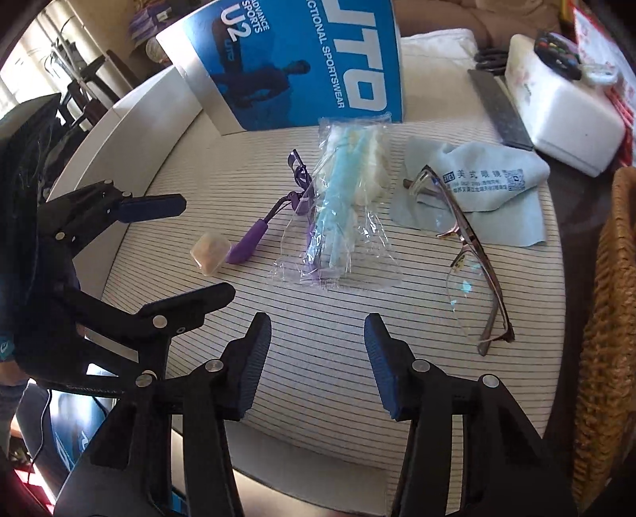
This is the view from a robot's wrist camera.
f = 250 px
The blue UTO box at pixel column 302, row 68 appears at a camera distance of 17.6 cm.
The distance between the camera and the pale blue cloth at pixel column 493, row 187 comes out to 15.2 cm.
The vector from the purple eyelash curler at pixel column 258, row 233 to the pale blue cloth at pixel column 493, row 187 has a length of 19.0 cm.
The front-to-back separation from the purple eyelash curler at pixel column 258, row 233 back to the surface at column 210, row 188 is 5.7 cm.
The surface at column 395, row 216 has a depth from the camera of 17.5 cm.
The blue UTO box at pixel column 302, row 68 and the surface at column 210, row 188 sit about 15.6 cm from each other.
